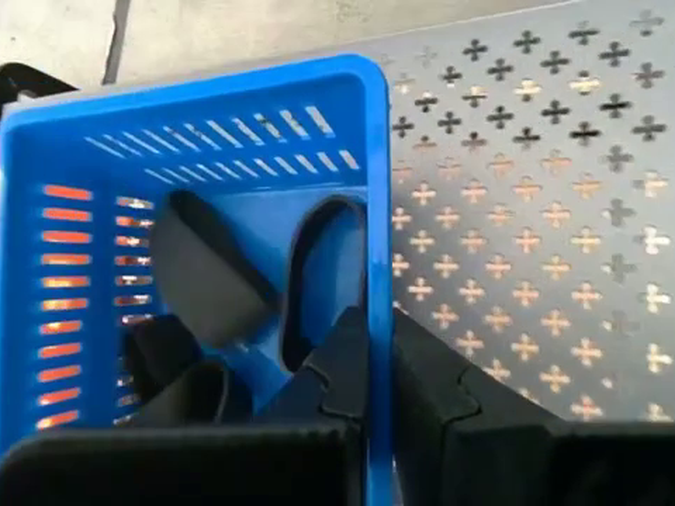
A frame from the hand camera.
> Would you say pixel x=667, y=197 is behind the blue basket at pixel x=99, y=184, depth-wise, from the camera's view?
No.
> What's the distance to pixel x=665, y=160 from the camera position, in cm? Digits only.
12.3
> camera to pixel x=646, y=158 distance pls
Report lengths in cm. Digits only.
12.5
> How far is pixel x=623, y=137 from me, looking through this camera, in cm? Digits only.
12.8
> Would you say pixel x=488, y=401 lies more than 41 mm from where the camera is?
Yes.
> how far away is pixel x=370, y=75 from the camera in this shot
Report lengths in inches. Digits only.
3.7
